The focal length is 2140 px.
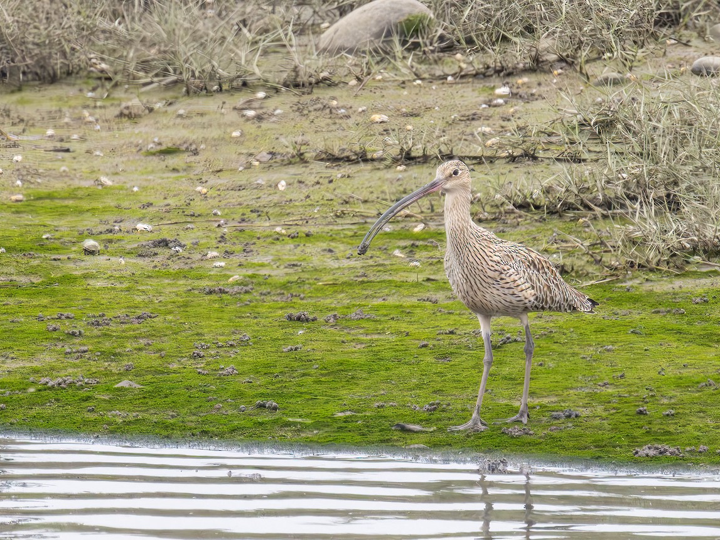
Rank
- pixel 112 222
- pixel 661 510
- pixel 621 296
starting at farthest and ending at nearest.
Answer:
pixel 112 222 > pixel 621 296 > pixel 661 510

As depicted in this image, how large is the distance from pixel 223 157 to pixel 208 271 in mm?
5660

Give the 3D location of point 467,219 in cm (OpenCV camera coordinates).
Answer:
(73, -34, 1462)

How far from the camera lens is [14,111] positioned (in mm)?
28616

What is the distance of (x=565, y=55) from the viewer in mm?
26864

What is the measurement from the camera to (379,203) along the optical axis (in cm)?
2311

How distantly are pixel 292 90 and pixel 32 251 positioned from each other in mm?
7689

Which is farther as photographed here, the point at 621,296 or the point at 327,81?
the point at 327,81

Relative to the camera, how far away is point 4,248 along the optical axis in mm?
21150

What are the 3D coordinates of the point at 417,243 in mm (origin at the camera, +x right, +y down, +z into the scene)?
(582, -269, 21579)

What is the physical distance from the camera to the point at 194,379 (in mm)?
15217

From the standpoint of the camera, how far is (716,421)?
1316 centimetres

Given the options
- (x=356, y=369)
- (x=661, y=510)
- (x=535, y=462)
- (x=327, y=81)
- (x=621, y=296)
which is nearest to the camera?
(x=661, y=510)

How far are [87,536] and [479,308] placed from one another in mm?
5420

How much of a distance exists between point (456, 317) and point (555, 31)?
9.81 metres

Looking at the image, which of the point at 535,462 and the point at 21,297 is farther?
the point at 21,297

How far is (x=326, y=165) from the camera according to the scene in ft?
82.0

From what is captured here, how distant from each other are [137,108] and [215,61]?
1230 mm

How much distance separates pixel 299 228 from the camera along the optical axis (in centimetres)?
2255

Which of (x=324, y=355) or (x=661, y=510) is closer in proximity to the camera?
(x=661, y=510)

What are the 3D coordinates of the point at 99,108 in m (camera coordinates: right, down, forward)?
(-3.50, -2.16, 28.77)

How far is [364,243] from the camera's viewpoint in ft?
49.9

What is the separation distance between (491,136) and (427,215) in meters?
2.39
